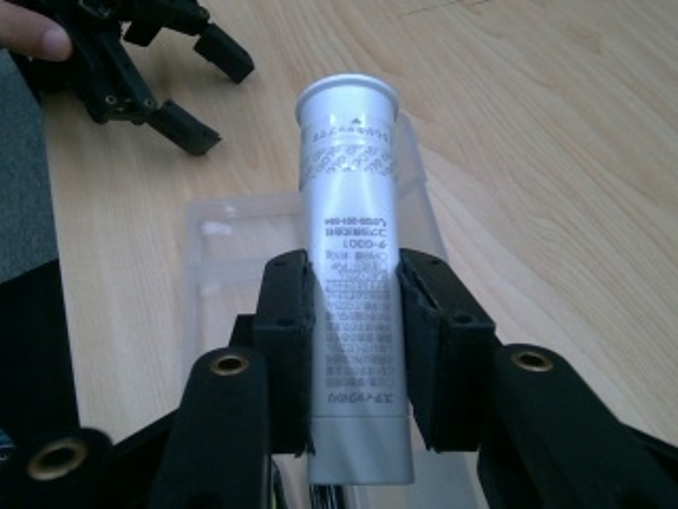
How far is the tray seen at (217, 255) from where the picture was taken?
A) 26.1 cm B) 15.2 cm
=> A
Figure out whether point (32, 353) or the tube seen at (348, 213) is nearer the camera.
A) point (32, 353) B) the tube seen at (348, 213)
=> B
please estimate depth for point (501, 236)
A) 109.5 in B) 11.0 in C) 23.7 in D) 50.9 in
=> B
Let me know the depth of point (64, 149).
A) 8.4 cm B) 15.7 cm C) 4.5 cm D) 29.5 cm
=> D
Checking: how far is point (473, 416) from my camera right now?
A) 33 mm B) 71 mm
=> B
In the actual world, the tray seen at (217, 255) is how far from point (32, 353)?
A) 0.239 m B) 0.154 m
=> B
